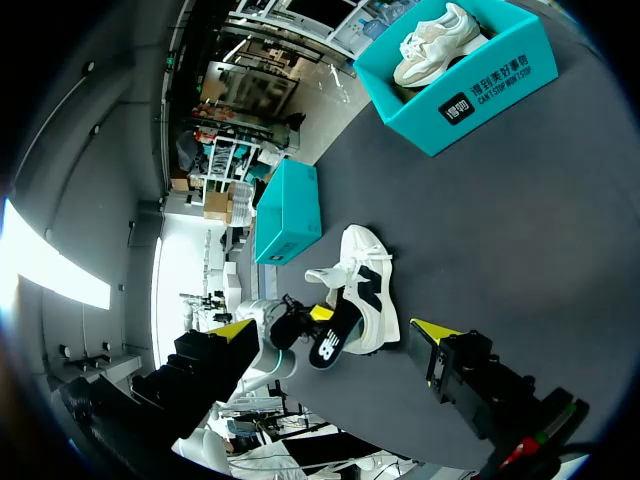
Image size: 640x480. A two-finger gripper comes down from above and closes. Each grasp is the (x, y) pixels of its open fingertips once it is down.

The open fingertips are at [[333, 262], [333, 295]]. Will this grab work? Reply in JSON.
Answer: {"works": true}

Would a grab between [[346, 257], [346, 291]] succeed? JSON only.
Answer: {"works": false, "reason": "misses"}

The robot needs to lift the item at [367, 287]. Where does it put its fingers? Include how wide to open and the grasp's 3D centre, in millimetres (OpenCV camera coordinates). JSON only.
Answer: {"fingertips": [[329, 262], [330, 307]], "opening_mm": 87, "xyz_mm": [-8, 75, 404]}

